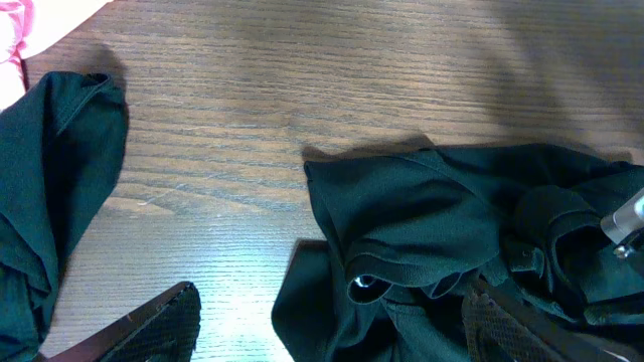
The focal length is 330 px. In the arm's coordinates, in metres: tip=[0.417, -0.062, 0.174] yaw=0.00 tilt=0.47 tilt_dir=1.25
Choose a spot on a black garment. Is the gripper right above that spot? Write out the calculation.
Black garment: at (63, 126)
Spot straight below the gripper: (288, 219)
Error right in the image ≈ -0.144 m
Error up in the image ≈ 0.065 m
Image right, in the arm's axes = (cos(yaw), sin(yaw)) = (cos(0.00), sin(0.00)) = (1.000, 0.000)
Image up, in the arm's axes = (-sin(yaw), cos(yaw)) = (0.000, 1.000)
Move = error right × image right + error up × image up = -0.144 × (1.000, 0.000) + 0.065 × (0.000, 1.000) = (-0.144, 0.065) m
New position = tip + move = (0.417, -0.062) + (-0.144, 0.065) = (0.273, 0.003) m
Distance to move = √((-0.144)² + 0.065²) = 0.158 m
Lined up (within 0.02 m)? 0.158 ≥ 0.02, so no
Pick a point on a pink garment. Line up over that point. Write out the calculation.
Pink garment: at (36, 20)
Spot straight below the gripper: (288, 219)
Error right in the image ≈ -0.183 m
Error up in the image ≈ 0.145 m
Image right, in the arm's axes = (cos(yaw), sin(yaw)) = (cos(0.00), sin(0.00)) = (1.000, 0.000)
Image up, in the arm's axes = (-sin(yaw), cos(yaw)) = (0.000, 1.000)
Move = error right × image right + error up × image up = -0.183 × (1.000, 0.000) + 0.145 × (0.000, 1.000) = (-0.183, 0.145) m
New position = tip + move = (0.417, -0.062) + (-0.183, 0.145) = (0.234, 0.083) m
Distance to move = √((-0.183)² + 0.145²) = 0.233 m
Already lined up (within 0.02 m)? 0.233 ≥ 0.02, so no
